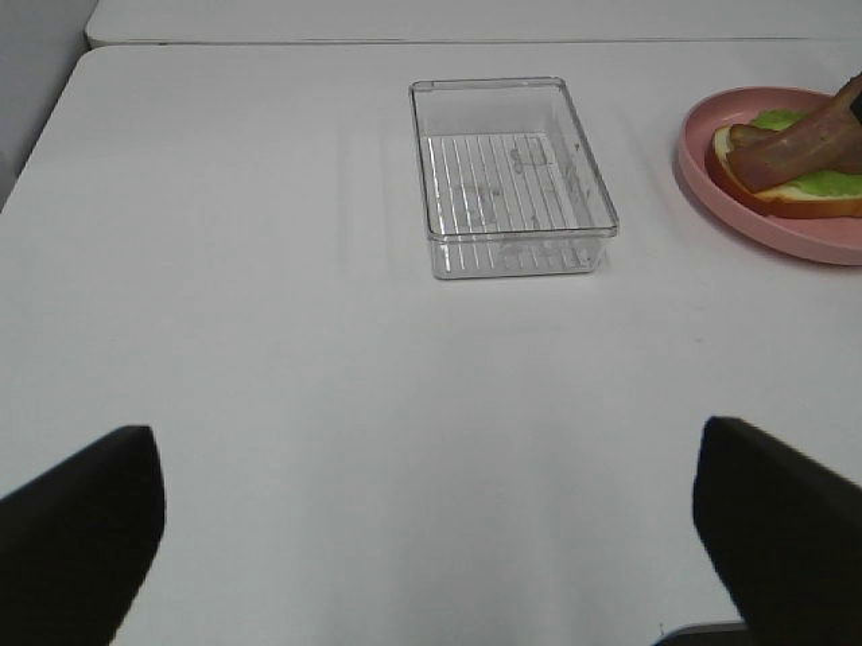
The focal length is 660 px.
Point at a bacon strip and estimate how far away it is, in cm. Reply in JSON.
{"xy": [806, 147], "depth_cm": 51.9}
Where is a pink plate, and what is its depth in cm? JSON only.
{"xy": [824, 241], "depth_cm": 48.2}
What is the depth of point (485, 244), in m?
0.468
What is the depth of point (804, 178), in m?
0.528
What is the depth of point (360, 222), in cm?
52.2
